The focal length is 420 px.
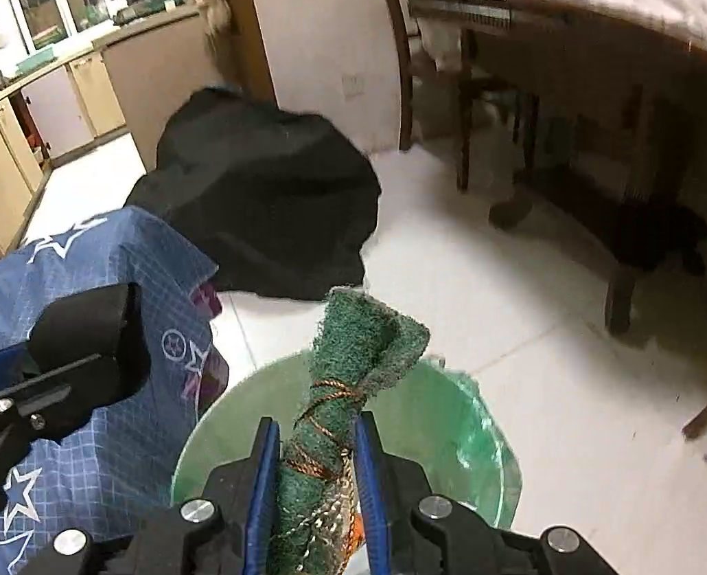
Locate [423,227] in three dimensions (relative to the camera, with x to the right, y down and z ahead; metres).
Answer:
(0.225, -0.192, 1.326)

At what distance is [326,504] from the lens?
102mm

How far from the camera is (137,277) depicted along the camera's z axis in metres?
0.483

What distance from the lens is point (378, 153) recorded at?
5.813 feet

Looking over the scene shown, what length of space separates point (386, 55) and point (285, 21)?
1.446ft

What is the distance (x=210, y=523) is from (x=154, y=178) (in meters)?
1.458

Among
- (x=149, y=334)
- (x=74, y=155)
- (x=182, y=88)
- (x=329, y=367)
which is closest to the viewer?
(x=329, y=367)

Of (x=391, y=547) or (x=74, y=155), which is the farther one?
(x=74, y=155)

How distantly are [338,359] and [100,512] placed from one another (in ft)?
0.816

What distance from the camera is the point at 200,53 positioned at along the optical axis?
4.746ft

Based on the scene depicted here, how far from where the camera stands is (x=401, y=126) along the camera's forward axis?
5.595 feet

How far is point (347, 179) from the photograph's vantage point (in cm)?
134.1

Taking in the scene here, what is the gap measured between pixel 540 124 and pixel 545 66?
93.2 cm

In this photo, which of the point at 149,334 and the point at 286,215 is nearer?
the point at 149,334

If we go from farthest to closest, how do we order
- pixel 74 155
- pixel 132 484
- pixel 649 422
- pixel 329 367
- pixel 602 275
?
pixel 74 155 > pixel 602 275 > pixel 649 422 > pixel 132 484 > pixel 329 367

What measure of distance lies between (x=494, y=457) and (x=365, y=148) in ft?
5.356

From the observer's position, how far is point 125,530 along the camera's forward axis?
24.1cm

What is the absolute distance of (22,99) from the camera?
2.155 meters

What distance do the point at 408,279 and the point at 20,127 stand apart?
3.000 m

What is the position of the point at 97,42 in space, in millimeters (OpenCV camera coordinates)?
(-952, -990, 1206)

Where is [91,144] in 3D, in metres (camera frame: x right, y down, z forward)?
(-1.970, -1.161, 2.659)

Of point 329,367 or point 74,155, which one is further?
point 74,155

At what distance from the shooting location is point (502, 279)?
1.112m
